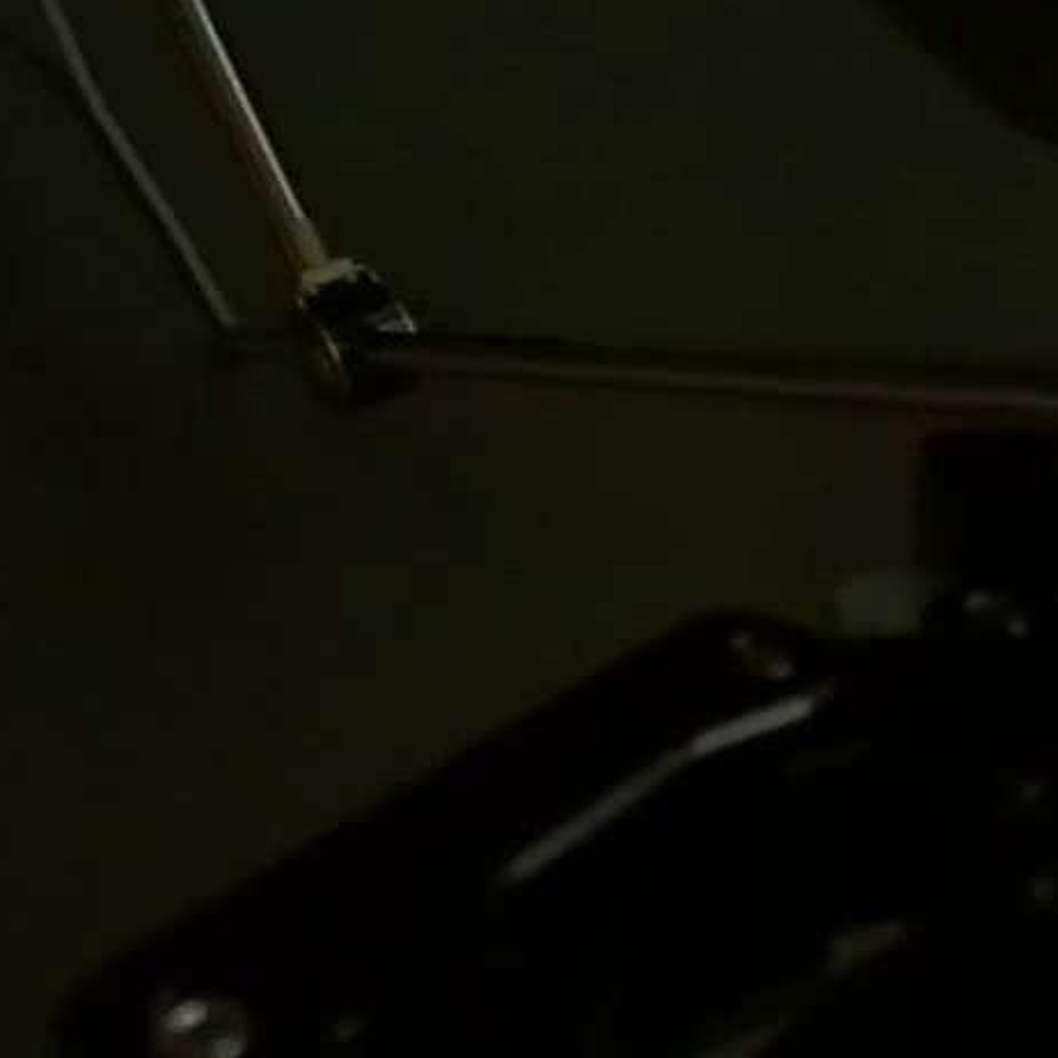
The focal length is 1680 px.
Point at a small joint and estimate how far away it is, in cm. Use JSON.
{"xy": [349, 310], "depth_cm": 64.4}
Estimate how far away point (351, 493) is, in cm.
83.2
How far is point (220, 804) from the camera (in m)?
0.812
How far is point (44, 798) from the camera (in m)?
0.802
